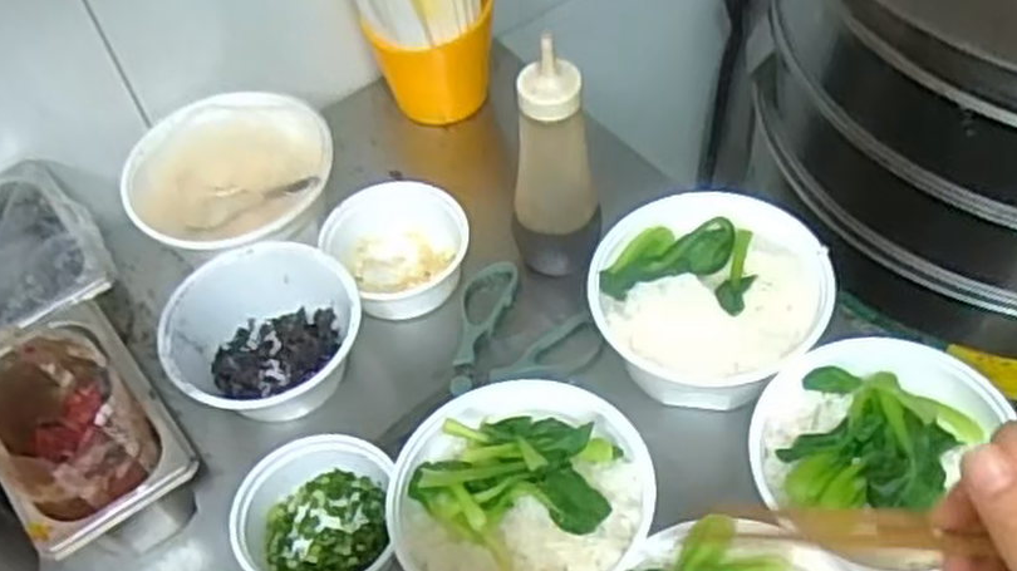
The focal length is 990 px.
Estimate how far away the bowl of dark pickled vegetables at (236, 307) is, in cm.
75.9
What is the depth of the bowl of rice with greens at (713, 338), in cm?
71.5
